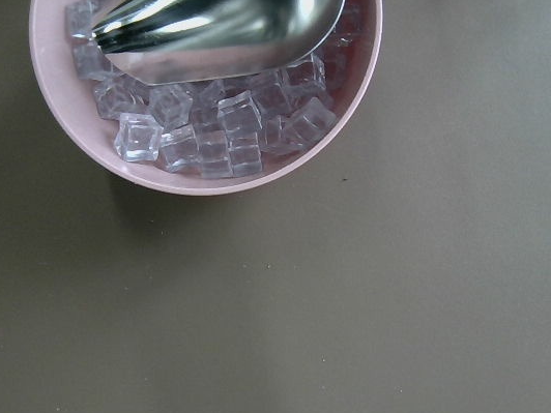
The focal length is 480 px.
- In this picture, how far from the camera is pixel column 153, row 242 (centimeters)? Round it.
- Its depth is about 36 cm.
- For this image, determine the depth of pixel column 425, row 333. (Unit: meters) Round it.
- 0.34 m, roughly.
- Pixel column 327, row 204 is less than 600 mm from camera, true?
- yes
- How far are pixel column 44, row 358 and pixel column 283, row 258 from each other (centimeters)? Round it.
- About 19 cm apart.
